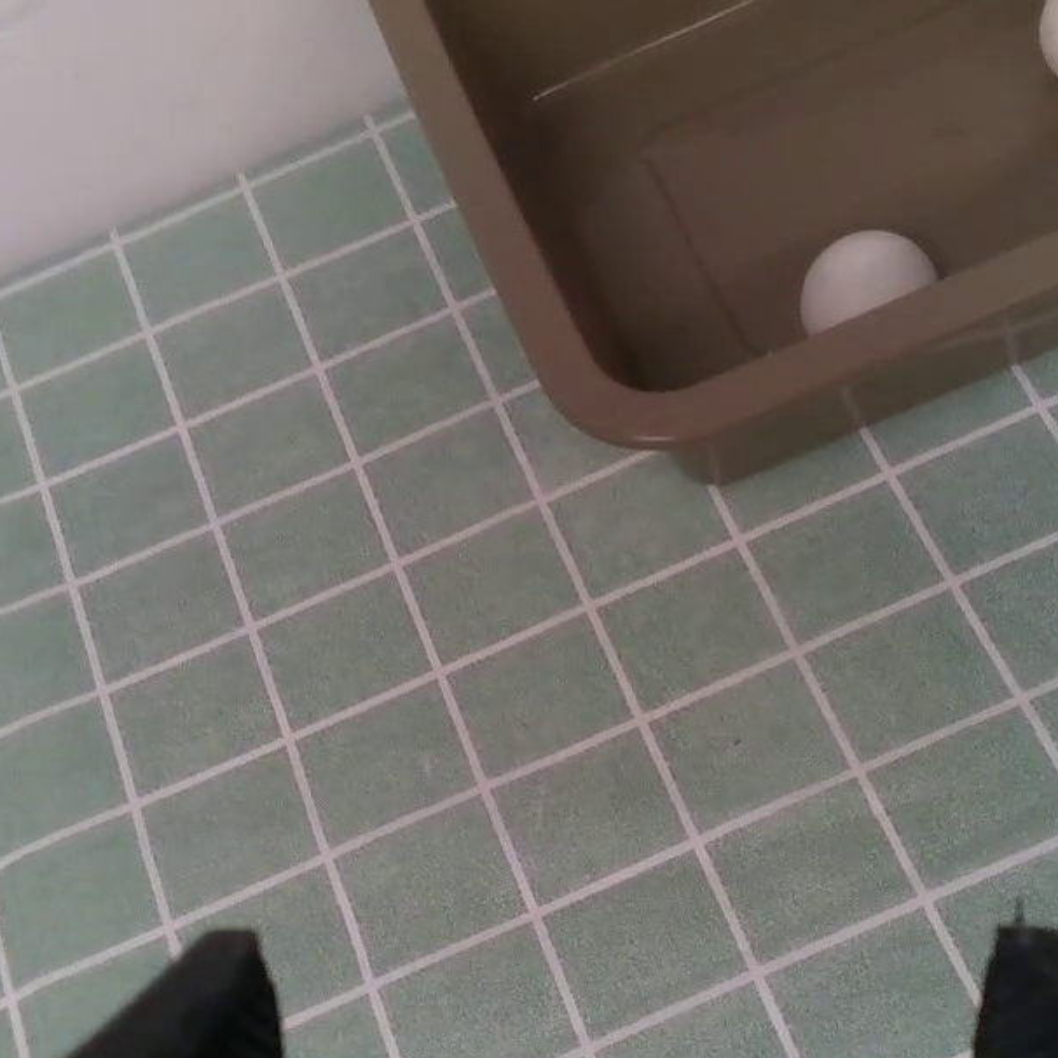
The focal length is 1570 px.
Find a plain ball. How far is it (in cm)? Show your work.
Position in the image: (872, 267)
Opposite edges: (802, 297), (919, 247)
Apparent size = √((919 - 802)² + (297 - 247)²) = 127 px
Real size ≈ 3.5 cm
Distance from the camera = focal length · real size / apparent size = 1570 · 3.5 / 127 = 43.3 cm
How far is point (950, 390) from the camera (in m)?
0.462
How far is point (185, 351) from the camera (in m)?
0.519
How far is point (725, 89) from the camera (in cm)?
52.0
